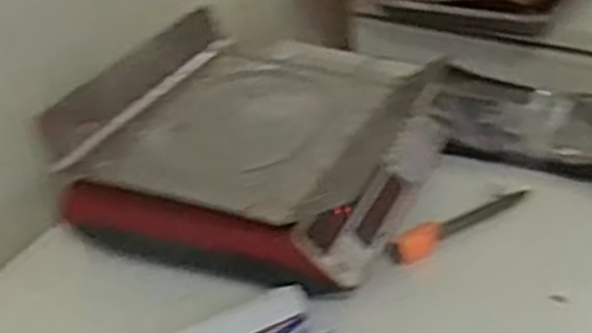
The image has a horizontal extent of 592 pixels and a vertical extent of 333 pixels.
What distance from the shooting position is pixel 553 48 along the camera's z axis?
60.18 inches

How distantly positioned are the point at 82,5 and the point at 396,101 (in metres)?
0.363

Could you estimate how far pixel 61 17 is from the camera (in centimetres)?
96.7

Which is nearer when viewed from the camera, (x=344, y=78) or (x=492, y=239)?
(x=492, y=239)

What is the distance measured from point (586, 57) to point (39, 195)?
0.937 metres

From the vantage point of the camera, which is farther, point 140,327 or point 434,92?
point 434,92

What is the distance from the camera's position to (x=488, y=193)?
3.487 ft

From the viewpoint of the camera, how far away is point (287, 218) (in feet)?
2.963

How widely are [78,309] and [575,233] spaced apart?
0.541 metres

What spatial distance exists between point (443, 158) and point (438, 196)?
3.38 inches

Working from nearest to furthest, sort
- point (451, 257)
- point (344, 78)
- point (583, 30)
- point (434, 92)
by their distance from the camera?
point (451, 257)
point (344, 78)
point (434, 92)
point (583, 30)

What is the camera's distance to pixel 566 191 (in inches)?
42.26

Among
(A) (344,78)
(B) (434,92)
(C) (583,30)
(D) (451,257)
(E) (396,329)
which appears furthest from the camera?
(C) (583,30)

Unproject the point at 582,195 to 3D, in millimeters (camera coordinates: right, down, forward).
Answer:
(350, 34, 1069)

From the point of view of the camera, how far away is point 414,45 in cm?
162.6

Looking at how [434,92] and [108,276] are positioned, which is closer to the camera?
[108,276]

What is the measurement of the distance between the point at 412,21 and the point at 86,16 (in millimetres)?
756

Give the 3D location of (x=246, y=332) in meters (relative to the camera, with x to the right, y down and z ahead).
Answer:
(-0.046, 0.161, 0.884)

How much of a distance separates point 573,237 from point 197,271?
0.418m

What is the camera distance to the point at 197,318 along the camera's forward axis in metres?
0.954

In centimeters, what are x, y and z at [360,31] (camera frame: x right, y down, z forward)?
(11.8, -24.0, 163.6)

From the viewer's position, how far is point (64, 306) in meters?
0.934

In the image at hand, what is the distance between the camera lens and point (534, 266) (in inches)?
37.98
